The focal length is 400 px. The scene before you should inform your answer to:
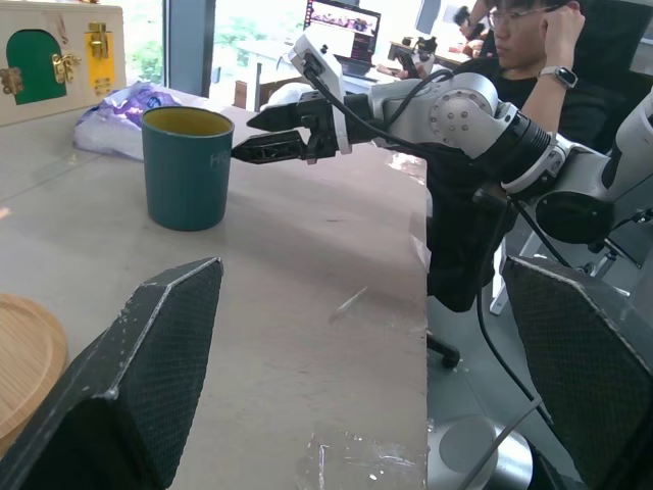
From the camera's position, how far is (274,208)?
0.440 metres

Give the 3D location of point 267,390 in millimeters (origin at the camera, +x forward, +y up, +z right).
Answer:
(252, -90, -36)

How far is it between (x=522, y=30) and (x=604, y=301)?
101.1cm

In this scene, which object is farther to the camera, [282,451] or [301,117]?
[301,117]

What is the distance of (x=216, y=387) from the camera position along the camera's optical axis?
0.804 ft

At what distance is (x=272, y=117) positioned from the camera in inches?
15.32

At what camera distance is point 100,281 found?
29.5 cm

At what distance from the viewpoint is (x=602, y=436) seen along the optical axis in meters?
0.066

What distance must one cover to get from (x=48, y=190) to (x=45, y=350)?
0.717ft

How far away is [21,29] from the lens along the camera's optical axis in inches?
16.86

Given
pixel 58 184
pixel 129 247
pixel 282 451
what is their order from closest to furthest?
pixel 282 451 → pixel 129 247 → pixel 58 184

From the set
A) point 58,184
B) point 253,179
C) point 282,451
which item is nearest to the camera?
point 282,451

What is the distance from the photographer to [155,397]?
0.214ft

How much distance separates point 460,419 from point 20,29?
61.1 cm

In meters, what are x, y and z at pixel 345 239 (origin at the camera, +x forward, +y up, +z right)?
(0.421, 0.007, 0.020)

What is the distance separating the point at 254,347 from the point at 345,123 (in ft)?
0.675

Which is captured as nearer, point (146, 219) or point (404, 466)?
point (404, 466)

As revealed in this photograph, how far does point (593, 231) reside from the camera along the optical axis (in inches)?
13.38

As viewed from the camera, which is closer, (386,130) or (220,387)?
(220,387)

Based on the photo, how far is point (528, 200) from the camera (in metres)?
0.365

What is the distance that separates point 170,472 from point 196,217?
12.36 inches

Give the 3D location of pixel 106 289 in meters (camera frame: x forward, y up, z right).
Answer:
(0.289, -0.031, -0.158)

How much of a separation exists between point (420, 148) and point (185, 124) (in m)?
0.213
